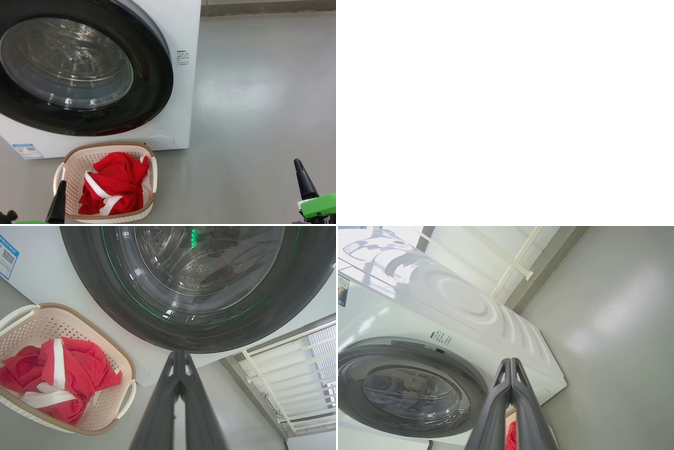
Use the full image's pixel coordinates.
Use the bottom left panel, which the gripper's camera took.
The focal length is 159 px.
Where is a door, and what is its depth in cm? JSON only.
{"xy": [296, 300], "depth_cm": 31.3}
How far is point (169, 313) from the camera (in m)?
0.418
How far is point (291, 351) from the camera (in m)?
1.420
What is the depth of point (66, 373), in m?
0.331
